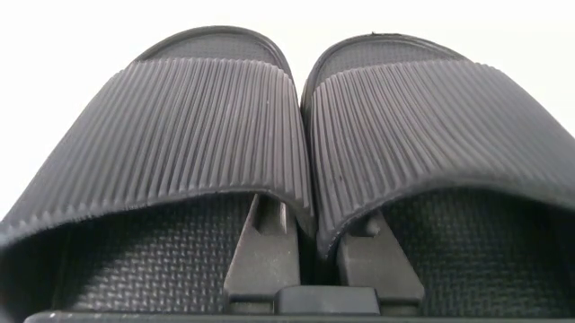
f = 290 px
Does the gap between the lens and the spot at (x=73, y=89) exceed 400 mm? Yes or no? no
